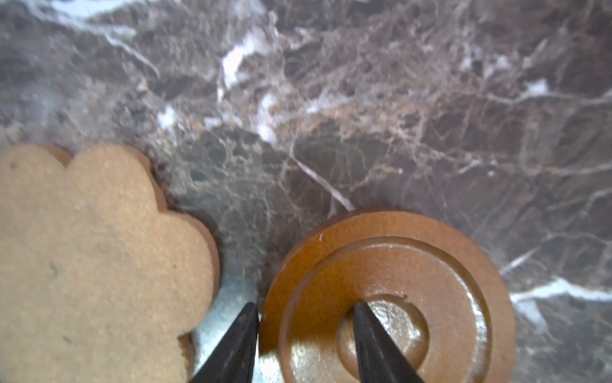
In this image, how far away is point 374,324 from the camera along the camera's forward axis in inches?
3.03

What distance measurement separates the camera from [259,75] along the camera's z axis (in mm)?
92

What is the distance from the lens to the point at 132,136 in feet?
0.31

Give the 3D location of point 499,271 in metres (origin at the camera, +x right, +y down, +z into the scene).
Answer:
(0.090, 0.034, 0.099)

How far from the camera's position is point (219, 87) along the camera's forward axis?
93 millimetres

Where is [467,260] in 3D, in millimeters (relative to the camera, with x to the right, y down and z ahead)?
(62, 25, 82)

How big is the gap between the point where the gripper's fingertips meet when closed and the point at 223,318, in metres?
0.04

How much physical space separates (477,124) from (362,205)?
0.06 metres

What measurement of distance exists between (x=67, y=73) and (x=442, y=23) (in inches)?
6.34

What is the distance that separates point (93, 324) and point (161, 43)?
12.1 centimetres

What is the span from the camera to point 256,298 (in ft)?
0.33

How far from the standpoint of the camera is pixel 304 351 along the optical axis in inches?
3.53

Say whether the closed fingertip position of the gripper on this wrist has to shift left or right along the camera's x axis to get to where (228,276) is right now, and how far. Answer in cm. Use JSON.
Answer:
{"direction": "left", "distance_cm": 3.4}

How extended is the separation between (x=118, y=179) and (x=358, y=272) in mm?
106

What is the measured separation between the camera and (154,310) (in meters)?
0.10

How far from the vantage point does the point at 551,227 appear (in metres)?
0.10

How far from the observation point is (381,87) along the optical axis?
92 mm

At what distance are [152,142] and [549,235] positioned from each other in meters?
0.18

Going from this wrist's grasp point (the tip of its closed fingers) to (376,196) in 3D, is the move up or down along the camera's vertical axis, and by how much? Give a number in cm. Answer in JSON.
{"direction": "up", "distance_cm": 4.8}

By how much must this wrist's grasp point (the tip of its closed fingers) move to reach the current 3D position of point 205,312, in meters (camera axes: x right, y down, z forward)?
(-0.043, 0.000, 0.001)

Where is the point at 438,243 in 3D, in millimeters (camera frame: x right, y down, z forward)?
(51, 18, 81)
